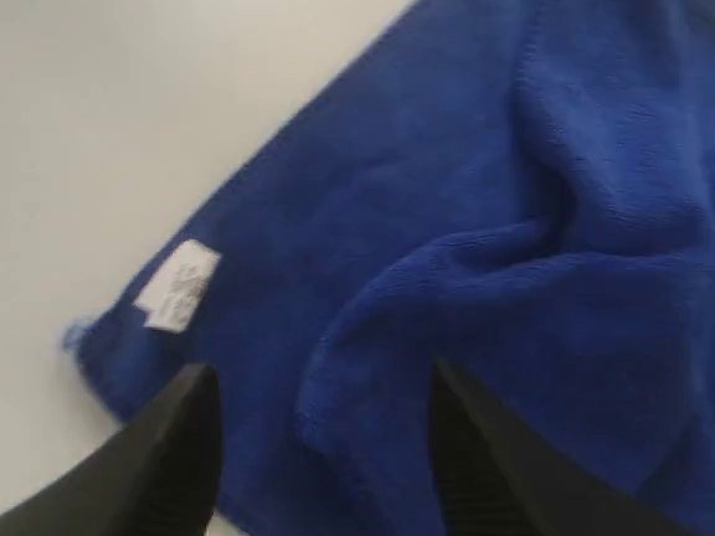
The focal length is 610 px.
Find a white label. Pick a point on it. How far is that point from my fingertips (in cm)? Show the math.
Where the fingertips would meet: pixel (324, 406), depth ≈ 12.0 cm
White label: pixel (178, 288), depth ≈ 20.2 cm
Forward = object depth - fingertip depth = 20.2 - 12.0 = 8.2 cm
Right of the fingertips ≈ -4.7 cm
Down from the fingertips ≈ -1.7 cm
Straight-line distance = √(forward² + right² + down²) = √(8.2² + (-4.7)² + (-1.7)²) = 9.6 cm
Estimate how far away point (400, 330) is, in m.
0.217
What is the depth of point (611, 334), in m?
0.227
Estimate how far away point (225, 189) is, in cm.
21.3
